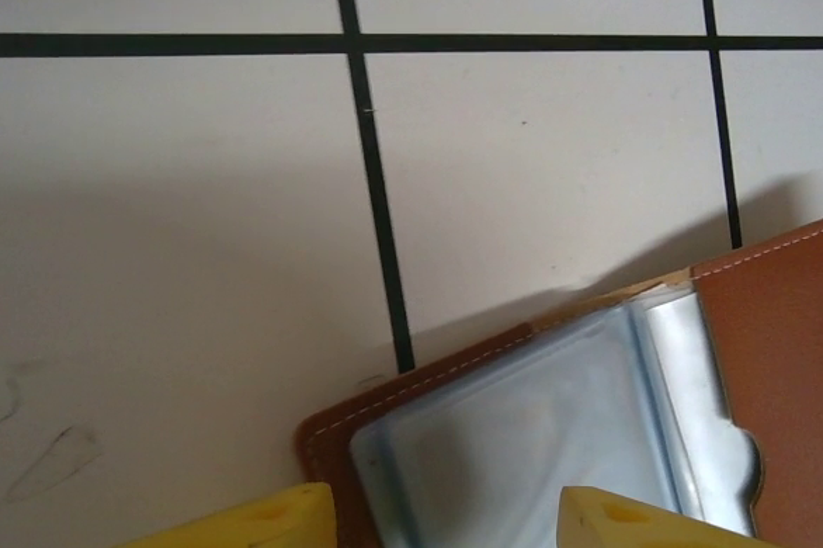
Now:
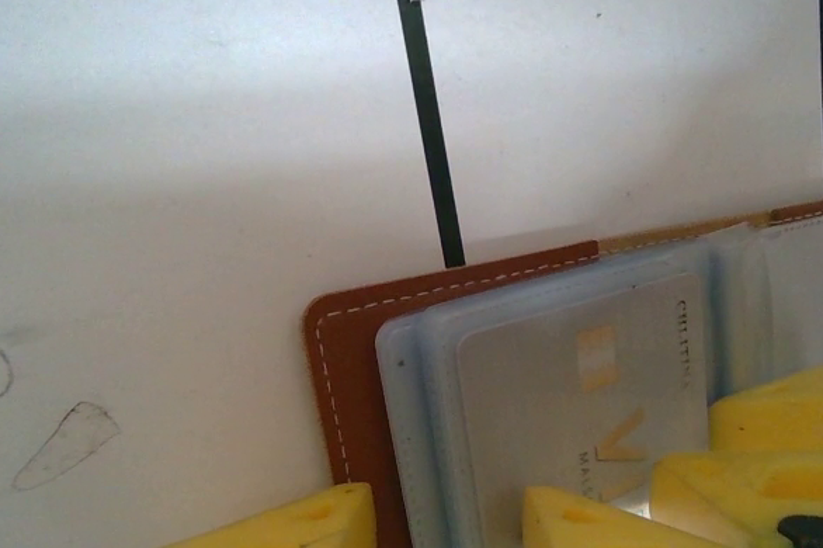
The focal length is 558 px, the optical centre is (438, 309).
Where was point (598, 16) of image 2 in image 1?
[524, 123]
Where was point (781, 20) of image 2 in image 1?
[685, 128]
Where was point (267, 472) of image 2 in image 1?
[227, 497]
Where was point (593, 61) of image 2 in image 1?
[520, 158]
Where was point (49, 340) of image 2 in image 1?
[51, 373]
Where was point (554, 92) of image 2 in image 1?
[486, 182]
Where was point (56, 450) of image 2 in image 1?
[46, 467]
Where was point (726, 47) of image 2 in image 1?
[637, 148]
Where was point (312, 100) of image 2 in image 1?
[282, 186]
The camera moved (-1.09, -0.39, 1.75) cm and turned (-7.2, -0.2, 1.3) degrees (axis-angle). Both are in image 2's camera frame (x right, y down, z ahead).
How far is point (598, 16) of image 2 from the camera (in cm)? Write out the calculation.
Match in image 1: (524, 123)
Lens distortion: small
Corrected for the turn = (524, 123) rotated by (7.2, 0.2, -1.3) degrees = (525, 39)
Shift in x = 525 − 598 = -73 px
Pixels from centre = 525 − 438 = 87 px
Depth = (focal length × move right − pixels from centre × move ahead) / shift = (558 × (-1.09) − 87 × 1.75) / (-73) = (-608.22 − 152.25) / (-73) = -760.47 / (-73) = 10.4 cm
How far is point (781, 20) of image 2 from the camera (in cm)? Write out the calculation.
Match in image 1: (685, 128)
Lens distortion: small
Corrected for the turn = (685, 128) rotated by (7.2, 0.2, -1.3) degrees = (695, 40)
Shift in x = 695 − 781 = -86 px
Pixels from centre = 695 − 438 = 257 px
Depth = (focal length × move right − pixels from centre × move ahead) / shift = (558 × (-1.09) − 257 × 1.75) / (-86) = (-608.22 − 449.75) / (-86) = -1057.97 / (-86) = 12.3 cm
